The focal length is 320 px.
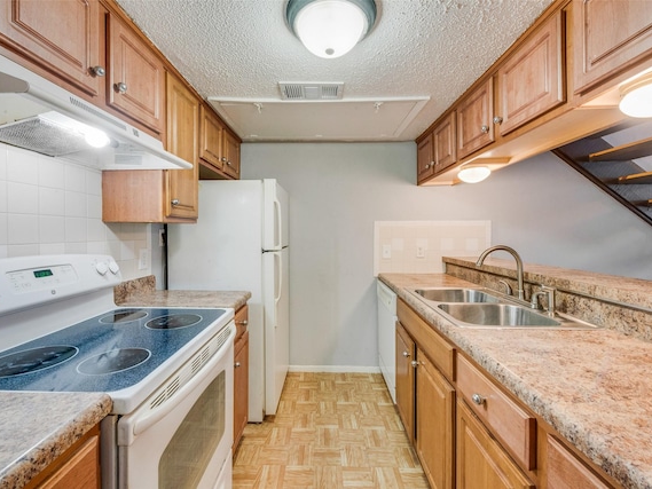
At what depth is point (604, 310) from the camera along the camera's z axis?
47.2 inches

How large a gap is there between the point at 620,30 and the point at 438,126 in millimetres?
1402

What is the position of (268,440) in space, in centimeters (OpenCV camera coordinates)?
(-35, 117, 190)

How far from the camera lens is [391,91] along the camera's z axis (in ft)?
5.97

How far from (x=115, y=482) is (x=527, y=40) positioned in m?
2.01

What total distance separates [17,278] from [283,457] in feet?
4.97

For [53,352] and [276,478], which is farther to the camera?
[276,478]

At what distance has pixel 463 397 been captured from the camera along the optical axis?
1.14m

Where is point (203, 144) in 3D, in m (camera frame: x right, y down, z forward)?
(-0.76, -0.62, 1.95)

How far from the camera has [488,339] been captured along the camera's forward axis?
1.06 meters

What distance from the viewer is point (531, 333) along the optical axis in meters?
1.12

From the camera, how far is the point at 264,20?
4.06ft

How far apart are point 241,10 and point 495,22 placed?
1.00 metres

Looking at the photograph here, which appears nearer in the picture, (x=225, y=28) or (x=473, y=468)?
(x=473, y=468)

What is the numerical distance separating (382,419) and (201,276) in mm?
1514

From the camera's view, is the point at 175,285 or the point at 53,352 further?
the point at 175,285

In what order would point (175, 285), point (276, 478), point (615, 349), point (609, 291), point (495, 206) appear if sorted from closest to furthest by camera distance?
point (615, 349) < point (609, 291) < point (276, 478) < point (175, 285) < point (495, 206)

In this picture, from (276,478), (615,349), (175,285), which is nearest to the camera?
(615,349)

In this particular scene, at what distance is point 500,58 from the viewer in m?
1.52

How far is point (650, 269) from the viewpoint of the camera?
279 centimetres

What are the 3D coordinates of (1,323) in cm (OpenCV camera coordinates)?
(-103, 25, 98)

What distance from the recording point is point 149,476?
783mm

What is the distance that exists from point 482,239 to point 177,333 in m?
2.54
